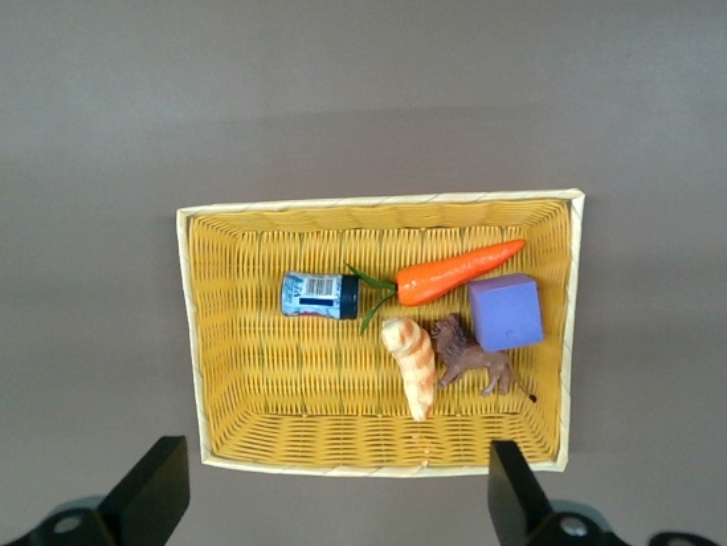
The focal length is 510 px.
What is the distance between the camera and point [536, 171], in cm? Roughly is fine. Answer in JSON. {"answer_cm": 53}
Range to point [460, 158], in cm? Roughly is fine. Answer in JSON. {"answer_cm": 53}
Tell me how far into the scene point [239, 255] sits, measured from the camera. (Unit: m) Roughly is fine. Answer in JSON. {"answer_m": 0.56}
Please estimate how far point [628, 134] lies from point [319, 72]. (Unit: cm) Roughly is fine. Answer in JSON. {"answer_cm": 32}
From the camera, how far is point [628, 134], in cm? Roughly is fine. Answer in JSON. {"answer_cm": 51}
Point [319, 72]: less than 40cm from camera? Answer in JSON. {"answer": false}
